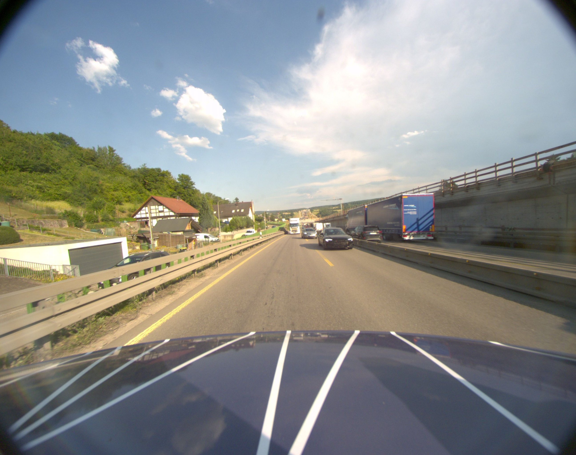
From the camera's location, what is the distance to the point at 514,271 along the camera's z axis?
6586mm

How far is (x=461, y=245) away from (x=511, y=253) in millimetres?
4257

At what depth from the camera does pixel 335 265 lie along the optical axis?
27.9 ft

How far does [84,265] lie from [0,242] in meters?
9.86

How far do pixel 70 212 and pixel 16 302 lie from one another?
27.5 metres

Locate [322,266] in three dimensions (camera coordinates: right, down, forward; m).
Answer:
(1.37, 1.51, 8.39)

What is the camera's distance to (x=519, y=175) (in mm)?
13691

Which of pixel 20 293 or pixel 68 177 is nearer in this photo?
pixel 20 293

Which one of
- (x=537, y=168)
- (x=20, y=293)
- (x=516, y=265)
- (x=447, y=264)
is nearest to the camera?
(x=447, y=264)

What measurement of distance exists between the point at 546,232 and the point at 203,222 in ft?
139

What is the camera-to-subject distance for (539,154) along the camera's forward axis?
12373mm

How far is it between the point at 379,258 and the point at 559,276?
5268 mm

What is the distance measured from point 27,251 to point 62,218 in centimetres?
2308

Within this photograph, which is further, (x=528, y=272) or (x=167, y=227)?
(x=167, y=227)

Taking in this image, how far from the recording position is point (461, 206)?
19.5 meters

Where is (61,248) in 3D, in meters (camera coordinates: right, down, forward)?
(-15.22, 1.24, 13.53)

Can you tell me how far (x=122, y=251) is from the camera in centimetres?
1809

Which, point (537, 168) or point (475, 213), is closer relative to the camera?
point (537, 168)

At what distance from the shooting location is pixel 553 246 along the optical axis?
9.47 meters

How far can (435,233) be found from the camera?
15.9 meters

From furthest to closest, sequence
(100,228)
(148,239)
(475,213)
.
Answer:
(100,228), (148,239), (475,213)

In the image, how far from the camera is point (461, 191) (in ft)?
60.2

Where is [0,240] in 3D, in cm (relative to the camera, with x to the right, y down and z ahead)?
(-2463, 88, 1723)
